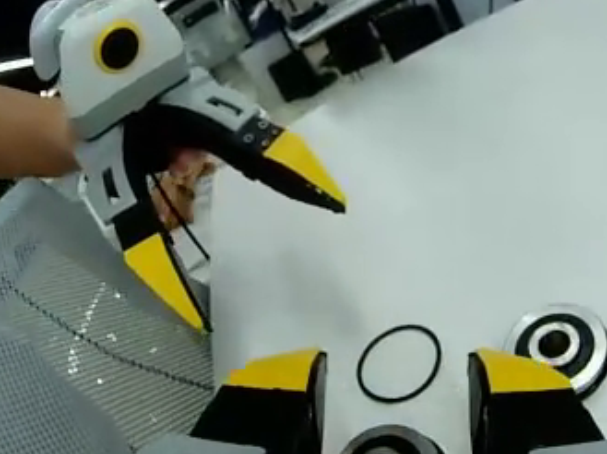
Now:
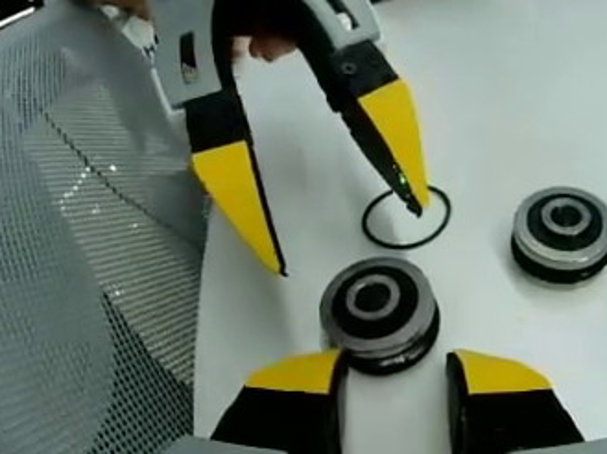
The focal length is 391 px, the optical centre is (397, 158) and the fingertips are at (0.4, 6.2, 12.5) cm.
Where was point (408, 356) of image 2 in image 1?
out of view
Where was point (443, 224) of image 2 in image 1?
[435, 368]
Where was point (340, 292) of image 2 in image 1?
out of view
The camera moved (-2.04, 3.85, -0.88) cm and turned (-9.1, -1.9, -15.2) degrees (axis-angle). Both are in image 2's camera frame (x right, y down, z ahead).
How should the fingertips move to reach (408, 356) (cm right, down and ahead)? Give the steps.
In image 1: out of view, so can't triangulate
Estimated depth ~ 11.9 cm
Right of the camera ~ 0.4 cm
Down from the camera ~ 6.6 cm
Offset = (right, down, depth) - fingertips = (0.4, 6.6, 11.9) - (0.4, 6.2, 12.5) = (0.0, 0.4, -0.6) cm
Between the fingers? yes
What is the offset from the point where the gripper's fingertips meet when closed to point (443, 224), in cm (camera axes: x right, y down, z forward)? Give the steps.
In image 1: (435, 368)
Lens distortion: too large to triangulate
Estimated depth ~ 17.8 cm
Right of the camera = (x - centre x) * depth / focal length = (443 - 397) * 17.8 / 391 = 2.1 cm
Down from the camera = (y - centre y) * depth / focal length = (224 - 158) * 17.8 / 391 = 3.0 cm
Offset = (right, down, depth) - fingertips = (2.1, 3.0, 17.8) - (0.4, 6.2, 12.5) = (1.7, -3.2, 5.3) cm
Between the fingers? no
